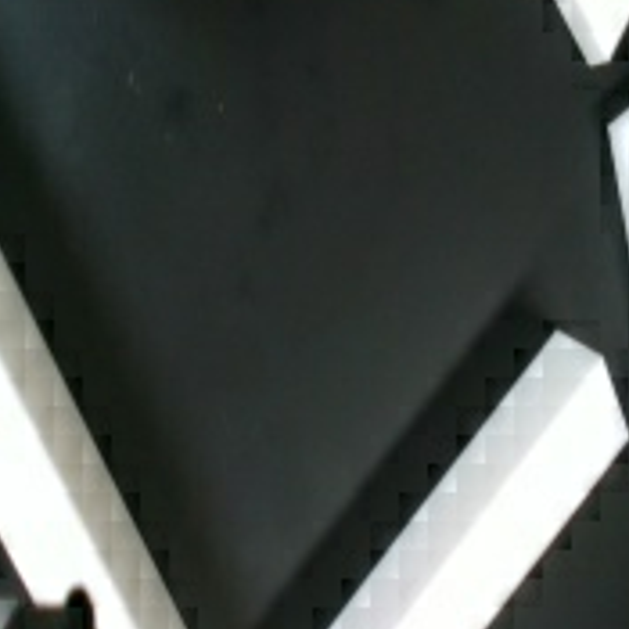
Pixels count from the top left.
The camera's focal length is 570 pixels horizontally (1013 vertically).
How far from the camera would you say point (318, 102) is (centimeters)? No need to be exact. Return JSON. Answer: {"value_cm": 20}
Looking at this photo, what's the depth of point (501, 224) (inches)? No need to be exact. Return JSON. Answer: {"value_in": 8}
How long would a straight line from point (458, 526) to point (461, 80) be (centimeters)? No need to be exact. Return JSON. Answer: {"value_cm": 9}
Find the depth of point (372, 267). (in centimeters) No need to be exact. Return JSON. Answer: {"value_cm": 21}
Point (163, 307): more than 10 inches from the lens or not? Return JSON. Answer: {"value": false}
